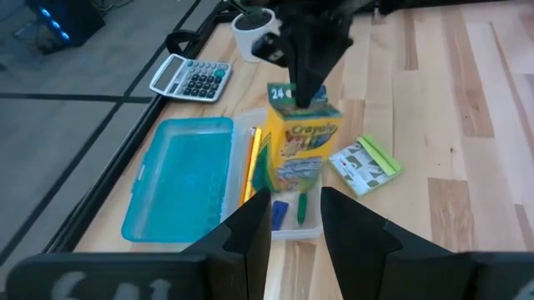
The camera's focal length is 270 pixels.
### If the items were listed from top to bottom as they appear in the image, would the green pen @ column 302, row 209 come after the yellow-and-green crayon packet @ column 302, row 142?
yes

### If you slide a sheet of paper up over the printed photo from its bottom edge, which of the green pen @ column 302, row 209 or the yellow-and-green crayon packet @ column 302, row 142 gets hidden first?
the green pen

